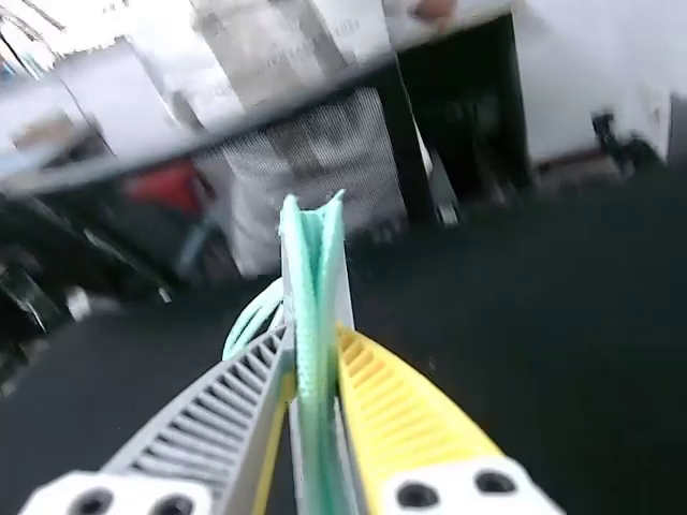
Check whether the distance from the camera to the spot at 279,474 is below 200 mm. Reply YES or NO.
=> NO
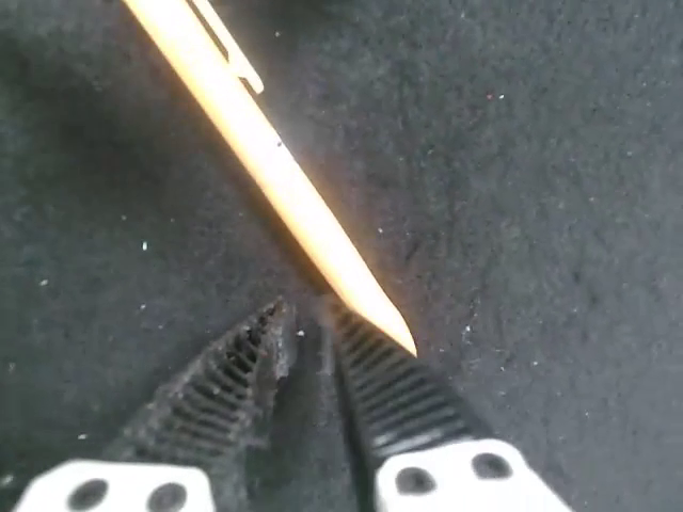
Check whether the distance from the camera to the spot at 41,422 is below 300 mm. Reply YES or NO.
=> YES
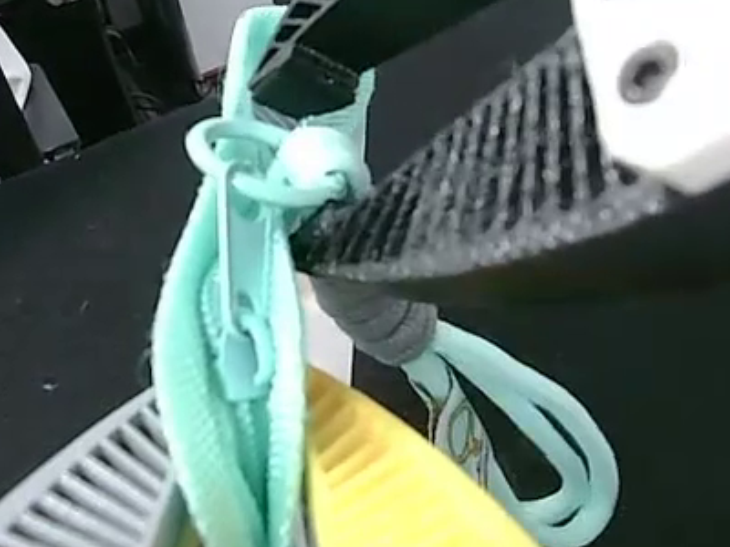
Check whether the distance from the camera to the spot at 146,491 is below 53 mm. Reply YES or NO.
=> NO
